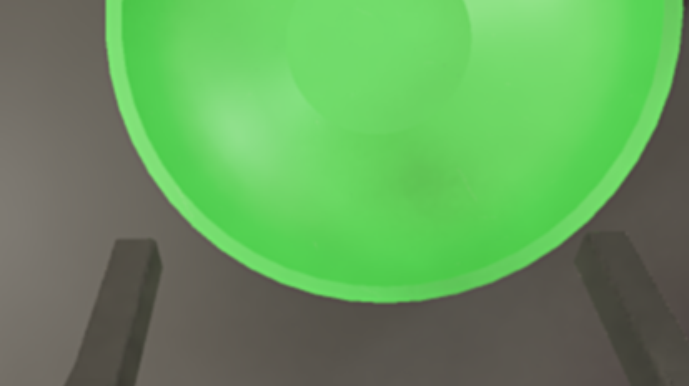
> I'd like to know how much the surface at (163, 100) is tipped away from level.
58 degrees.
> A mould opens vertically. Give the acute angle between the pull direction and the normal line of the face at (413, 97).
0 degrees.
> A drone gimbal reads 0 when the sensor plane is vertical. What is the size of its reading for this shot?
82 degrees.
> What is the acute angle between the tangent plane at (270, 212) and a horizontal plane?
46 degrees.
